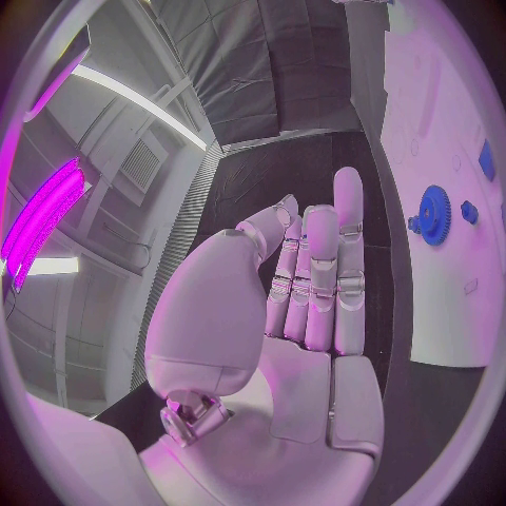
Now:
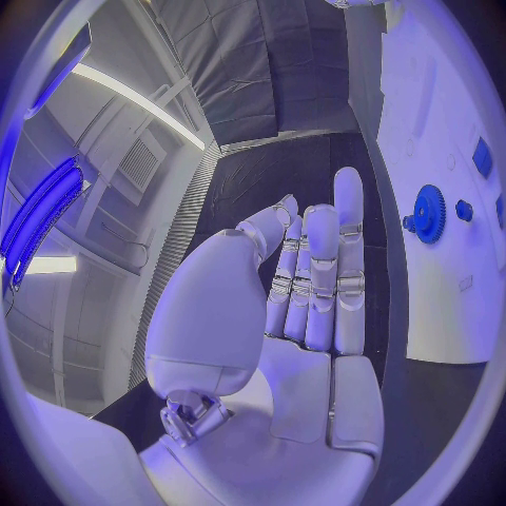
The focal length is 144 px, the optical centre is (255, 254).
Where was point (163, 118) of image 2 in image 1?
[165, 119]
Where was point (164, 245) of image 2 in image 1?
[166, 245]
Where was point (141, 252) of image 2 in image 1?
[143, 252]
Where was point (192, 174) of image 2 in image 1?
[194, 174]
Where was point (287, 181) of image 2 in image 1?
[289, 181]
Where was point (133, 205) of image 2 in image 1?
[135, 205]
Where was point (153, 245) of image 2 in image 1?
[155, 245]
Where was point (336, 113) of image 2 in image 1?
[338, 112]
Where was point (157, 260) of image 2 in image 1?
[159, 261]
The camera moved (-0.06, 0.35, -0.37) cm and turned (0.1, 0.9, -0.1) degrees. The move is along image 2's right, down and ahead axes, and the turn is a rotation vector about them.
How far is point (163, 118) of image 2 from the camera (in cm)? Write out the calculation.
Same point in image 1: (165, 119)
Lens distortion: too large to triangulate
Depth ≈ 104.7 cm
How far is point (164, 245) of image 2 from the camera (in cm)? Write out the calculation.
Same point in image 1: (166, 245)
Lens distortion: too large to triangulate
Depth ≈ 124.4 cm
